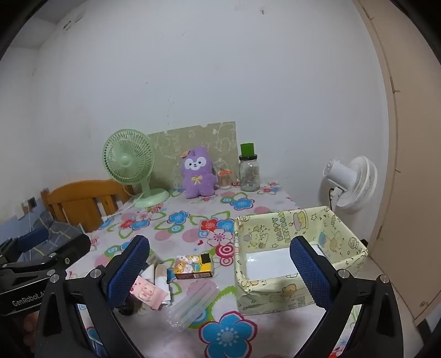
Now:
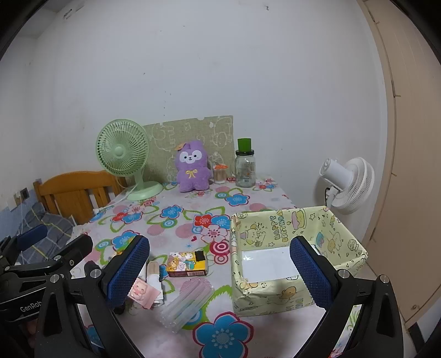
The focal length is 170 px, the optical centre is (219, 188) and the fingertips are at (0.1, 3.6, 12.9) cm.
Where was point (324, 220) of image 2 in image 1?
[325, 220]
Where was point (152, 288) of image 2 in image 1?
[159, 290]
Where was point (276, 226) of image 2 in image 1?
[278, 228]
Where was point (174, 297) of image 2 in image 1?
[181, 298]
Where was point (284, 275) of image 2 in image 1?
[283, 273]
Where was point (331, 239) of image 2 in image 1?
[333, 238]
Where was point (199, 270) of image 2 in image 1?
[205, 272]
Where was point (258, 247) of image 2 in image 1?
[261, 248]
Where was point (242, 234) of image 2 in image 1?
[246, 236]
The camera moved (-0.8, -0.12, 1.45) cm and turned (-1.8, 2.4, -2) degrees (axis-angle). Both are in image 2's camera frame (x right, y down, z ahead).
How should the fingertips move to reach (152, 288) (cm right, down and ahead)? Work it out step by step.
Same point in image 1: (159, 290)
Lens distortion: too large to triangulate
Depth ≈ 23.4 cm
Right of the camera ≈ -11.3 cm
Down from the camera ≈ 16.8 cm
Offset = (right, down, depth) - fingertips = (-11.3, 16.8, 23.4) - (0.1, 3.6, 12.9) = (-11.4, 13.2, 10.5) cm
Between the fingers? no
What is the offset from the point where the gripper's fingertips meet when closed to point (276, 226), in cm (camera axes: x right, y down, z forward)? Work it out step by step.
Same point in image 1: (278, 228)
Lens distortion: small
Without the rotation = (278, 228) rotated by (1.8, -2.4, 2) degrees = (268, 224)
Parallax in x = 268 - 276 = -8 px, too small to triangulate
Depth ≈ 30.2 cm
Right of the camera ≈ 10.8 cm
Down from the camera ≈ 7.1 cm
Offset = (right, down, depth) - fingertips = (10.8, 7.1, 30.2) - (0.1, 3.6, 12.9) = (10.7, 3.5, 17.3) cm
Between the fingers? no
